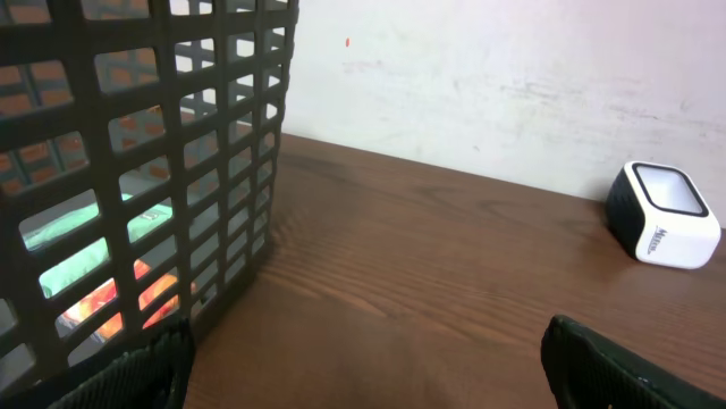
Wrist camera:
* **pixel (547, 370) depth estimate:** 3.8in
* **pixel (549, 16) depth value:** 18.8in
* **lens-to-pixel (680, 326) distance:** 14.1in
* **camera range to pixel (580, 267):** 16.7in
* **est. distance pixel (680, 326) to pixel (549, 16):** 15.4in
